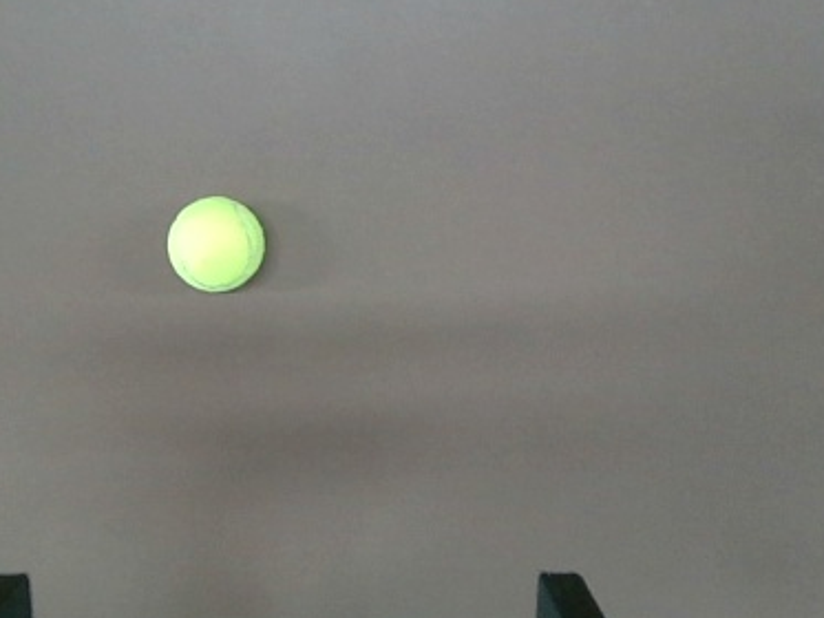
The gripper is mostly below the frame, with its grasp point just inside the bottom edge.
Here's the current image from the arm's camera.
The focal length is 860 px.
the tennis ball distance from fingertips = 433 mm
